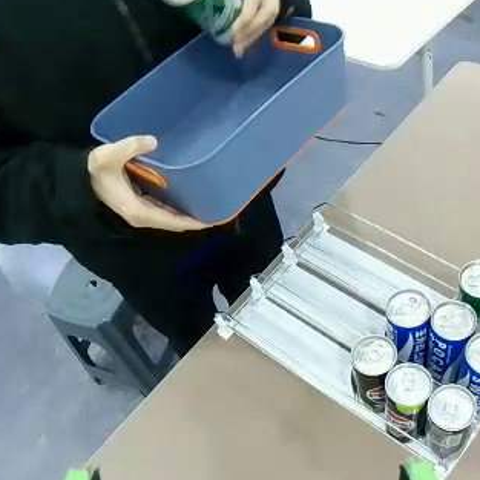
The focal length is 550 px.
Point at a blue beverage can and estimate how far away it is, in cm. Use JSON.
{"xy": [408, 307], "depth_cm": 60.0}
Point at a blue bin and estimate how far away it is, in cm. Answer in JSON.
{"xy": [258, 114], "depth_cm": 52.4}
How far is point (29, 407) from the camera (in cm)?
185.6
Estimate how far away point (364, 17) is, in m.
1.18
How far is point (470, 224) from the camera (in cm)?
80.4
